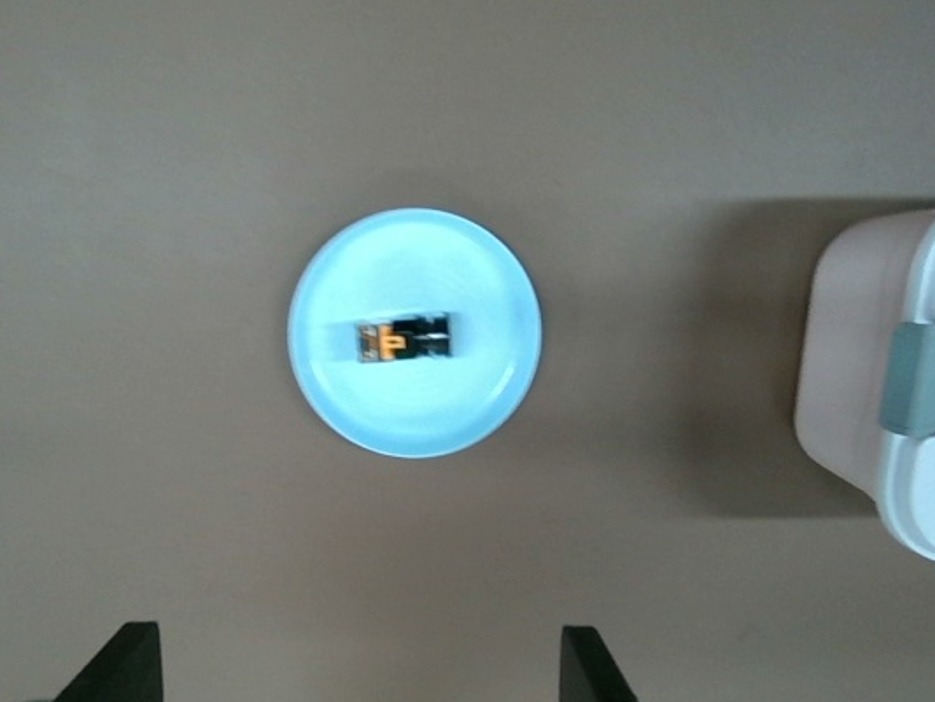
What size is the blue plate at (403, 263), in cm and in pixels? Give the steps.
Physical span ≈ 18.7 cm
Opposite edges: (289, 333), (540, 333)
Span in the image = 540 - 289 = 251 px
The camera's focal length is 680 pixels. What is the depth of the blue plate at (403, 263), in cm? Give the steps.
Depth = focal length · physical span / span in the image = 680 · 18.7 / 251 = 50.7 cm
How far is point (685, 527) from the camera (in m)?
0.57
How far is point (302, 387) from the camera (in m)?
0.51
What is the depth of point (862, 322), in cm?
44.7
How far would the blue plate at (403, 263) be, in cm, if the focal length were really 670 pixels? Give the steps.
Depth = focal length · physical span / span in the image = 670 · 18.7 / 251 = 49.9 cm
